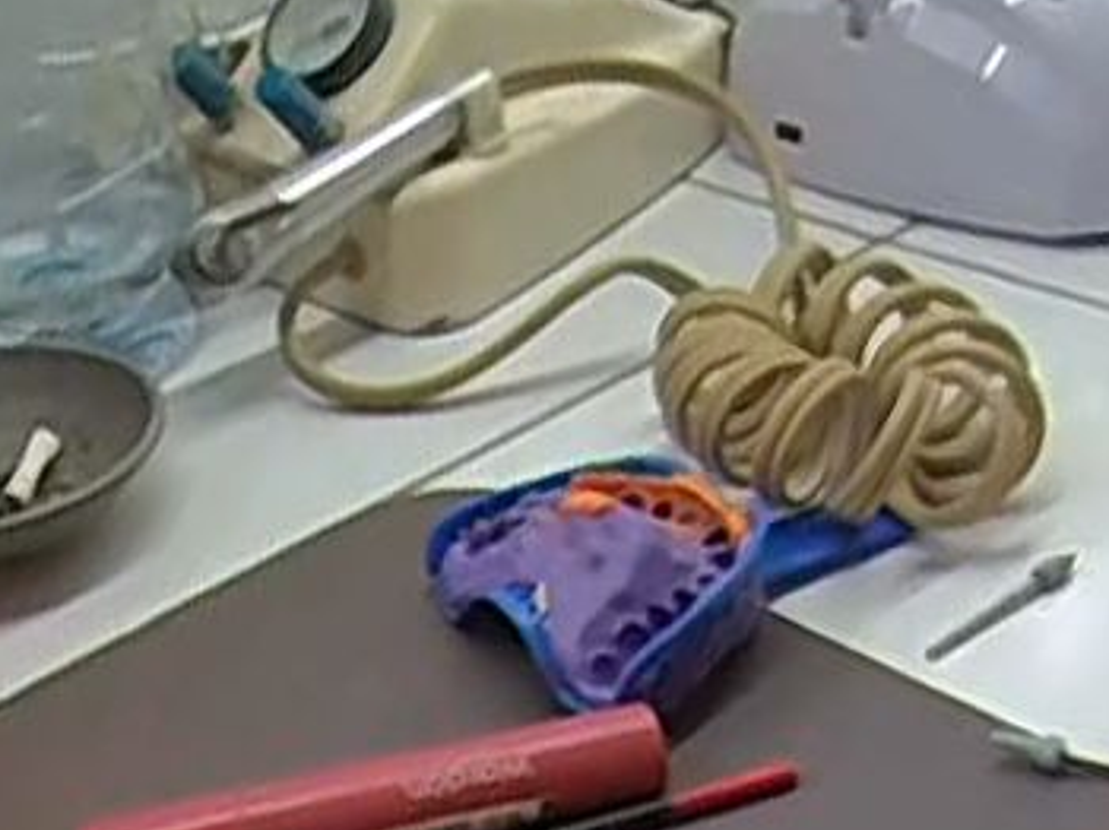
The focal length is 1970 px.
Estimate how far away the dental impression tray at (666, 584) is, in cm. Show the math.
Edge pixels: (423, 571), (909, 530)
Physical size ≈ 10.3 cm
Size in the image = √((909 − 423)² + (571 − 530)²) = 488 px
Depth = focal length × physical size / size in the image = 1970 × 10.3 / 488 = 41.6 cm
